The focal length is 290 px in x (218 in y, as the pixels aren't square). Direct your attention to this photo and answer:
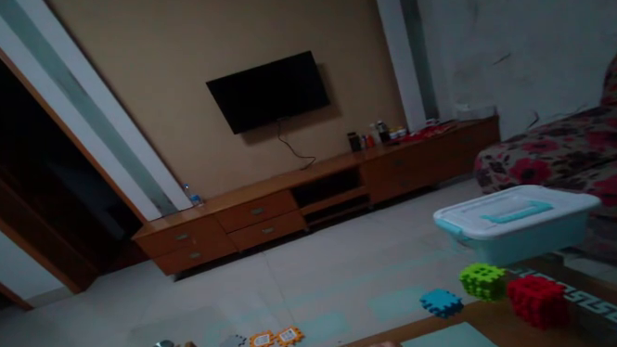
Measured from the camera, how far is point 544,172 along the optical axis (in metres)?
1.081

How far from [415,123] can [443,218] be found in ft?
6.753

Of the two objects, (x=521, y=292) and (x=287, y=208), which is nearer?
(x=521, y=292)

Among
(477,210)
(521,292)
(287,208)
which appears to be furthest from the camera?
(287,208)

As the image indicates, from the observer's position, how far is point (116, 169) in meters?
1.896

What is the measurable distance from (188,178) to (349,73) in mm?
1484

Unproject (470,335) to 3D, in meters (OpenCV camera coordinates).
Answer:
(0.265, 0.347, 0.431)

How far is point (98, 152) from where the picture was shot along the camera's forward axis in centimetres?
183.7

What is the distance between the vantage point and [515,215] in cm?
61.0

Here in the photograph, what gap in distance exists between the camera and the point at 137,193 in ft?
6.516

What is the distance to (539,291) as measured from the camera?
1.358ft

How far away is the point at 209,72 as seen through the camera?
2.002m

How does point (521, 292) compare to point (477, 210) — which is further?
point (477, 210)

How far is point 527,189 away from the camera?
2.444 ft

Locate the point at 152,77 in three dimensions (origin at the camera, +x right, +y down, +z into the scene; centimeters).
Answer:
(-97.3, -75.7, 198.1)

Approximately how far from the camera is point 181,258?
1826 millimetres

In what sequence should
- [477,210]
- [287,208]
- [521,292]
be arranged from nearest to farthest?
1. [521,292]
2. [477,210]
3. [287,208]

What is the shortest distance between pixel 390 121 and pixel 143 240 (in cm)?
216.4

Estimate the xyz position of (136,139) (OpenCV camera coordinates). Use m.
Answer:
(-1.089, -0.272, 1.895)

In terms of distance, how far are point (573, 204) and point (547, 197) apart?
0.060 meters

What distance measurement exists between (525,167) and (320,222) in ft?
4.332

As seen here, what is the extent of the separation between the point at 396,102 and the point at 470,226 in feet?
7.004
